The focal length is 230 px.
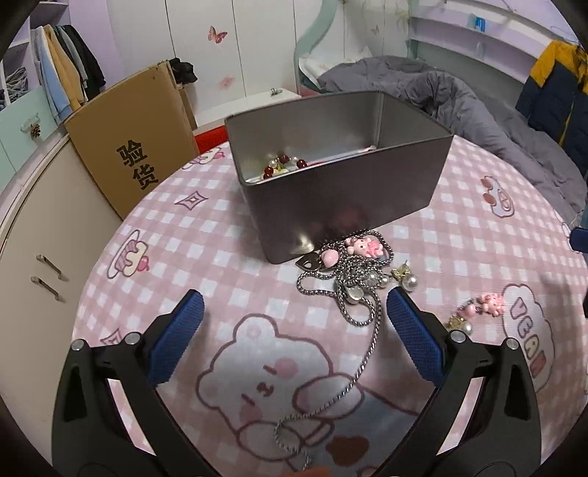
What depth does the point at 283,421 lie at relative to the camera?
3.31 inches

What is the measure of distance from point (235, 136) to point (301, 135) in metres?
0.057

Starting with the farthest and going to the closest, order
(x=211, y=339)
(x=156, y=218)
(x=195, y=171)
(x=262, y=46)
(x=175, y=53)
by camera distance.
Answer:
(x=262, y=46) → (x=175, y=53) → (x=195, y=171) → (x=156, y=218) → (x=211, y=339)

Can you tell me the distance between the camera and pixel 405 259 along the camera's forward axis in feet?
0.456

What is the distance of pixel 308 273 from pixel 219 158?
0.167 meters

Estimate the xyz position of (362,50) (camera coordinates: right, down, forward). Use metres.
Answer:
(0.526, -1.385, 1.326)

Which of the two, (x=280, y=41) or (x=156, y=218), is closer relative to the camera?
(x=156, y=218)

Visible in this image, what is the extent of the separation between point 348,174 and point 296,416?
0.128 meters

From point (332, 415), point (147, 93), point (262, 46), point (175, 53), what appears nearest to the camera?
point (332, 415)

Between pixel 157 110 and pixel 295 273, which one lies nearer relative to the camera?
pixel 295 273

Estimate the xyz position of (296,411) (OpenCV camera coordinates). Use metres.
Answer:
(0.000, 0.095, 0.088)

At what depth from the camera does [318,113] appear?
175mm

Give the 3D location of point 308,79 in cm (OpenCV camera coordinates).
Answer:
(8.4, -95.3, 124.3)

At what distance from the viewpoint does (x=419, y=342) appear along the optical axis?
7.3cm

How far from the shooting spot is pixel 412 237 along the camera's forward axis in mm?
150

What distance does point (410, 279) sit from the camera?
0.406ft

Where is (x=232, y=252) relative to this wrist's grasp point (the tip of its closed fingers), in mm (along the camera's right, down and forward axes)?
(-45, -16, 24)

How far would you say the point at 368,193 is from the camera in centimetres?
12.7

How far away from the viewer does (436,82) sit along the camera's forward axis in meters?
0.737

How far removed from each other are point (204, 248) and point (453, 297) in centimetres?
17.8

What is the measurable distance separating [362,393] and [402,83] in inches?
49.55

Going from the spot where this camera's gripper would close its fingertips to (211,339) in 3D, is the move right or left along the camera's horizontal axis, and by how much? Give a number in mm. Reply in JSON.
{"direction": "left", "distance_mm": 50}

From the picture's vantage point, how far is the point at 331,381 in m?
0.097

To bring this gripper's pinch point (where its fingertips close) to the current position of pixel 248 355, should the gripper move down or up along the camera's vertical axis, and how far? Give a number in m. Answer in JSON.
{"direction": "down", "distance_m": 0.037}

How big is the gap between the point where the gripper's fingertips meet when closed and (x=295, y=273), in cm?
1.2

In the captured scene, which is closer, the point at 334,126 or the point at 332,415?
the point at 332,415

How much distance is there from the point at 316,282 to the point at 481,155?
27.9 centimetres
